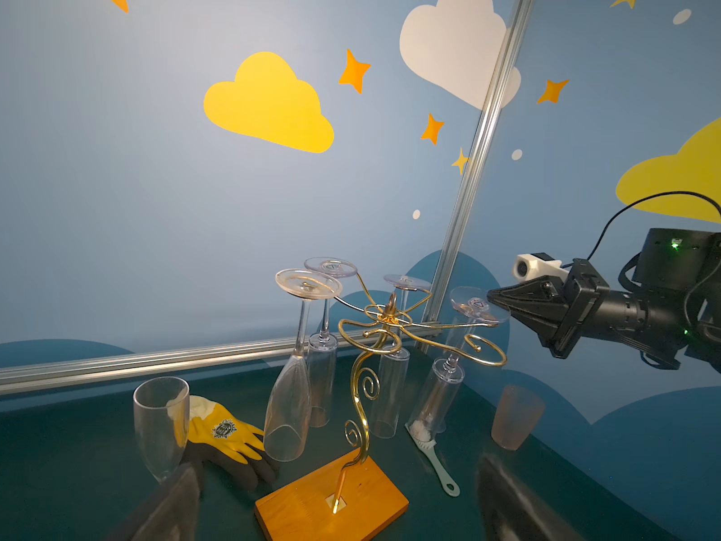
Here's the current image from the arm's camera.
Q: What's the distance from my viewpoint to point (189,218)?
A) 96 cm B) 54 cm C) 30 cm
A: B
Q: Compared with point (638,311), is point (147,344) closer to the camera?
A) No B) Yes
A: A
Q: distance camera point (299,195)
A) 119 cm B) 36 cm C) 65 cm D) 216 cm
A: C
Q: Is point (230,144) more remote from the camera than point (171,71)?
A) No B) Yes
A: B
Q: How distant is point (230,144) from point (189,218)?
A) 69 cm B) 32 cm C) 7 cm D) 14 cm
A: D
